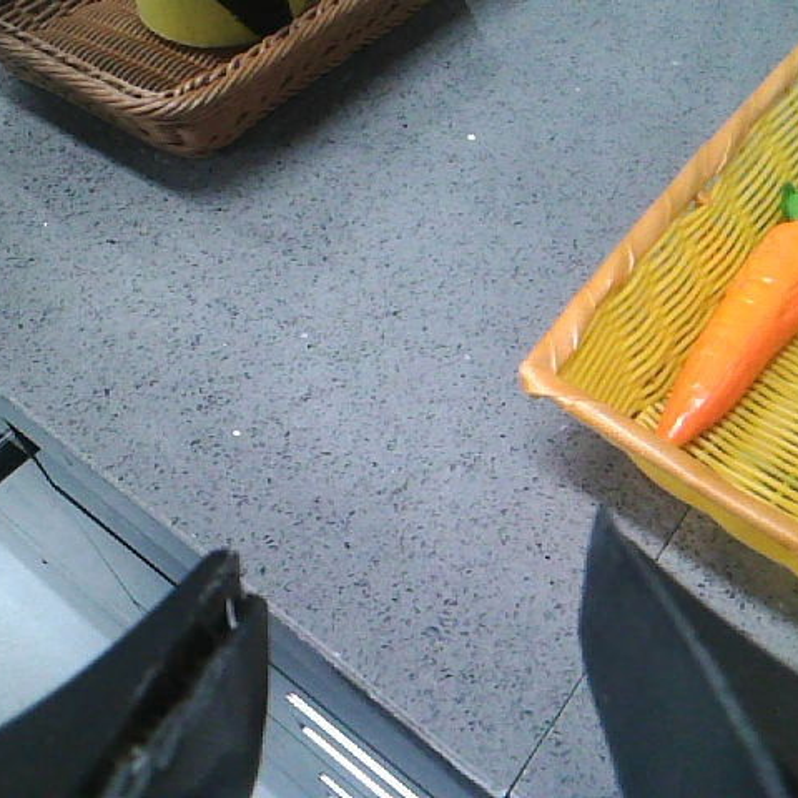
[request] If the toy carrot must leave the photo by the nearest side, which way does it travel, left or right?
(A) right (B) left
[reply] (A) right
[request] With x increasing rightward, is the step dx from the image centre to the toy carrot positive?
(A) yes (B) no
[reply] (A) yes
